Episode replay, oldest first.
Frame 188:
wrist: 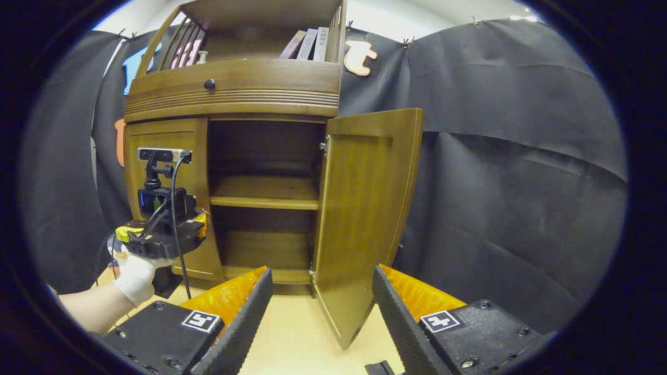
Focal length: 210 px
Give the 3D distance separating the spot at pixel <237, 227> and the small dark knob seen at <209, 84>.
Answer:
about 686 mm
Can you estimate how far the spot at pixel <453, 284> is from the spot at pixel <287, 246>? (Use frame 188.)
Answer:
about 751 mm
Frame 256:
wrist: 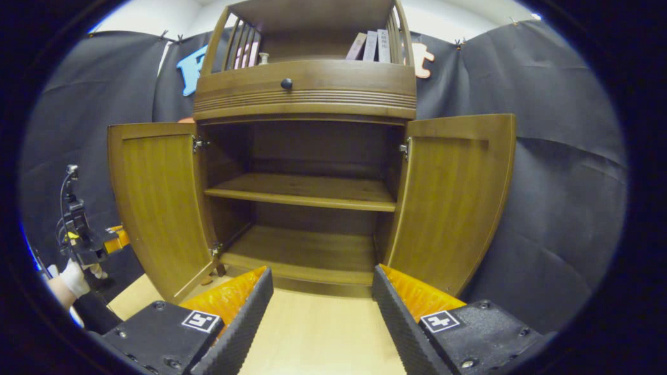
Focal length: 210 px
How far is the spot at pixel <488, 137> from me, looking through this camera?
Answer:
about 157 mm
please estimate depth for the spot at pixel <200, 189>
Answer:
about 486 mm
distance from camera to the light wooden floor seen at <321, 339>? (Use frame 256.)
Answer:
about 392 mm
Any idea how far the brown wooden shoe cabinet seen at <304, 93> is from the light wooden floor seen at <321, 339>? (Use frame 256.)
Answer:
about 689 mm
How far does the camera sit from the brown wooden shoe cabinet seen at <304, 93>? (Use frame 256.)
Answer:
about 396 mm
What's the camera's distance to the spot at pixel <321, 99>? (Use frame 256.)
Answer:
about 397 mm
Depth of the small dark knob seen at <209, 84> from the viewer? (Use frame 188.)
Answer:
about 315 mm
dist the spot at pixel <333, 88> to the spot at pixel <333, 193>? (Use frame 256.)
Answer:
about 310 mm
